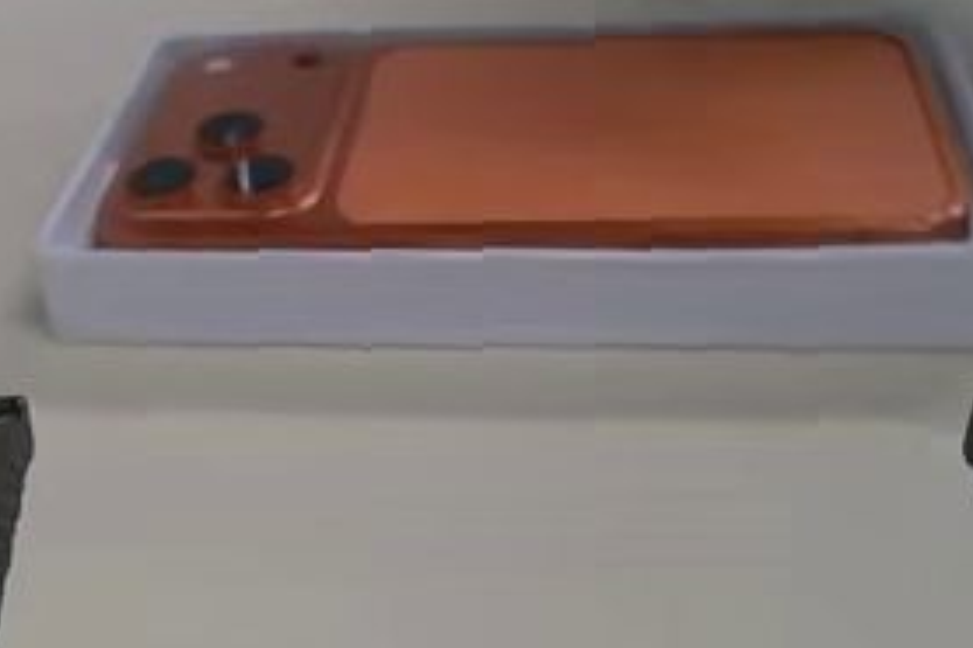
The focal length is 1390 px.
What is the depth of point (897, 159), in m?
0.250
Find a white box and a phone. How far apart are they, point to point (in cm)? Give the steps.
White box: pixel (943, 295), depth ≈ 23.3 cm
Phone: pixel (708, 138), depth ≈ 26.3 cm
Offset in the image plane ≈ 4.5 cm
Depth offset = 26.3 - 23.3 = 3.0 cm
Distance = sqrt(offset in the image plane^2 + depth offset^2) = sqrt(4.5^2 + 3.0^2) = 5.4 cm
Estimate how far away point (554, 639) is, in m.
0.194
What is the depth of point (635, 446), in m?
0.226
